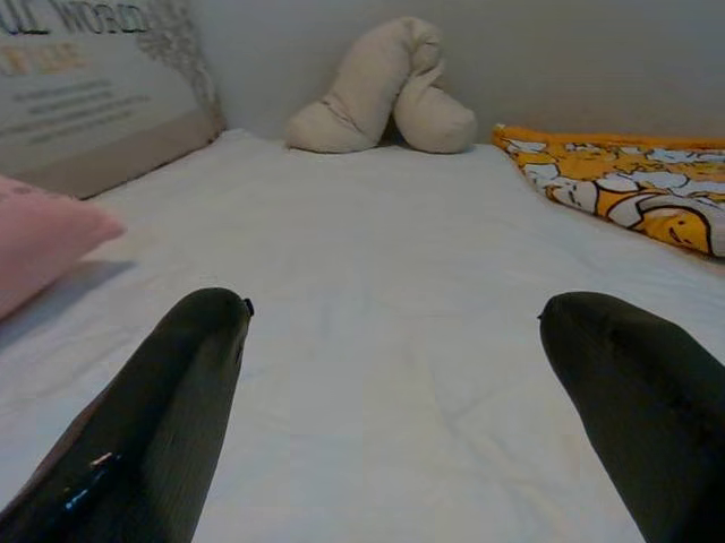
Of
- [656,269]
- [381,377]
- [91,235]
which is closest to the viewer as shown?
[381,377]

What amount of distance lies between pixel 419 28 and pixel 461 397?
94.3 cm

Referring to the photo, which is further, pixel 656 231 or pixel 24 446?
pixel 656 231

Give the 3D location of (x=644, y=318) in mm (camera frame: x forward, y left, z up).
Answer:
(80, -49, -9)

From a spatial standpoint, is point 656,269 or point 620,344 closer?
point 620,344

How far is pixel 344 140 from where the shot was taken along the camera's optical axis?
1097mm

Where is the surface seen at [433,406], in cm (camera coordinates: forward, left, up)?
(36.1, -5.6, -10.9)

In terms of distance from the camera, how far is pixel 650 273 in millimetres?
559

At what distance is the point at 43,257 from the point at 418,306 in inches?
14.52

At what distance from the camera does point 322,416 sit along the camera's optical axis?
1.151ft

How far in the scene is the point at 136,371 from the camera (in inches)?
2.68

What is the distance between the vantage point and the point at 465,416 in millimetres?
351

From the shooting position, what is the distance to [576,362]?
90 millimetres

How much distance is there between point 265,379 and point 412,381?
12.4 centimetres

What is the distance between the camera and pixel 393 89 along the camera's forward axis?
1.09 metres

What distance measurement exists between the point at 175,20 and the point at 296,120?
1.211 ft

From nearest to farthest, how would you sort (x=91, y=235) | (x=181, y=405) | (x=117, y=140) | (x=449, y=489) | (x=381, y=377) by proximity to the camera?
(x=181, y=405) → (x=449, y=489) → (x=381, y=377) → (x=91, y=235) → (x=117, y=140)

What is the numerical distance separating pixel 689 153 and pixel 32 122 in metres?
1.36

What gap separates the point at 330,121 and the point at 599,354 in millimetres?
1083

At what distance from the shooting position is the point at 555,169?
946 mm

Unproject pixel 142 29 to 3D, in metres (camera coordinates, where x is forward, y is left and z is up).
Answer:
(0.968, 0.463, 0.504)

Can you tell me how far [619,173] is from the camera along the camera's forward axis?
0.93m
